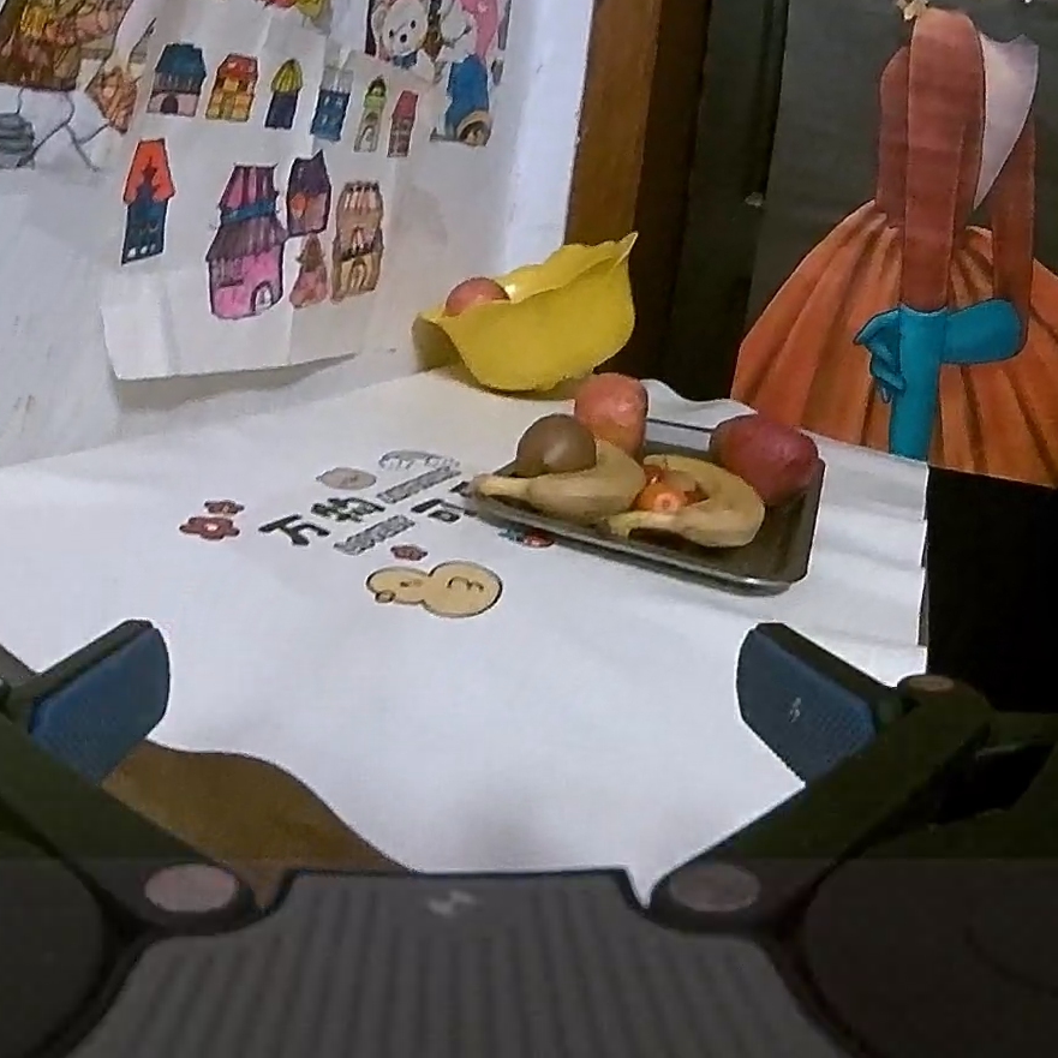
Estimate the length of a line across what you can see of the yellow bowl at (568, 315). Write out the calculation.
Actual size ≈ 17.0 cm
Edge pixels: (465, 362), (630, 284)
Size in pixels = √((630 - 465)² + (362 - 284)²) = 183 px
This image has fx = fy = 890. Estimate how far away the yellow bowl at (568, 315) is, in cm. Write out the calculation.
Distance = focal length × actual size / size in pixels = 890 × 17.0 / 183 = 82.7 cm
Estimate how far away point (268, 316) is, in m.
0.66
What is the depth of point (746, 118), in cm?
109.3
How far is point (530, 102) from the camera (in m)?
0.98
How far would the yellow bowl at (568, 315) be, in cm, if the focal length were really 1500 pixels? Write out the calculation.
Distance = focal length × actual size / size in pixels = 1500 × 17.0 / 183 = 139.3 cm
